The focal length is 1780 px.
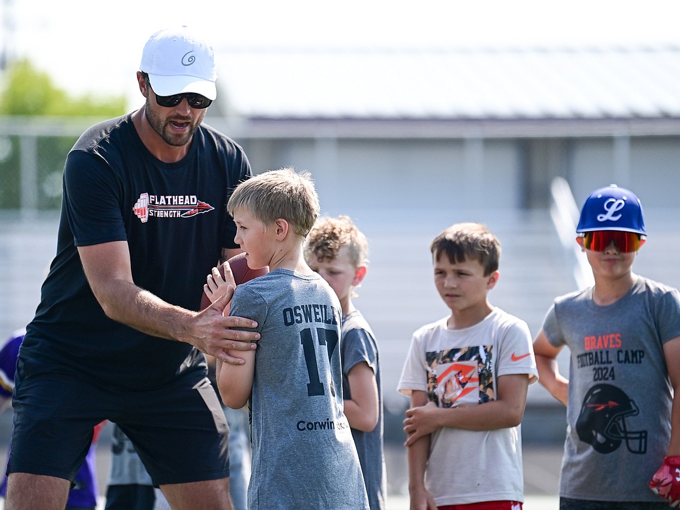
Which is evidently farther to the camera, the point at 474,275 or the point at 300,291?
the point at 474,275

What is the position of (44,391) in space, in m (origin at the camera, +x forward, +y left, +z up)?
(7.16, 1.19, -0.55)

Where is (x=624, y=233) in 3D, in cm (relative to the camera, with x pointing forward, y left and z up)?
(774, -124, 9)

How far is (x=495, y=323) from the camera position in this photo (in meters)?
7.82

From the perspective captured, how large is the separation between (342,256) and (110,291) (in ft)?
4.67

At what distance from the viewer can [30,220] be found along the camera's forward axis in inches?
1065

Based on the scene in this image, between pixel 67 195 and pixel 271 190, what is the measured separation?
5.11 ft

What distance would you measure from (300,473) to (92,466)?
14.2 feet

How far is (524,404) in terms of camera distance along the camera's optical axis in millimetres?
7498

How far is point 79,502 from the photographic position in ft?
31.2

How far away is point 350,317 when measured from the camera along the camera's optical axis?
303 inches

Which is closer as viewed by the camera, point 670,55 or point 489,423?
point 489,423

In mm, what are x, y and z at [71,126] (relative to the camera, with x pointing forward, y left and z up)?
(27290, 4123, 1981)

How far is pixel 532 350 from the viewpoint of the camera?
7.75m

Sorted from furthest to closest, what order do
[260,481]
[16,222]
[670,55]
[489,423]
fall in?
1. [670,55]
2. [16,222]
3. [489,423]
4. [260,481]

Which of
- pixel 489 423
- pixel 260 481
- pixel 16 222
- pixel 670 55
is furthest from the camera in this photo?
pixel 670 55

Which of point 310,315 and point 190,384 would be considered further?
point 190,384

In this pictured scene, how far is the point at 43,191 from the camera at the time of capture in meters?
27.2

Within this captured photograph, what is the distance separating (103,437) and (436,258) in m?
17.6

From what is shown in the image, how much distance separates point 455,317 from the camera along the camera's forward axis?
8069 millimetres

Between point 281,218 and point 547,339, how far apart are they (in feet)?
9.36

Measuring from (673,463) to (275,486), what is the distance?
2.15 metres

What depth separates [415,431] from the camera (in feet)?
25.4
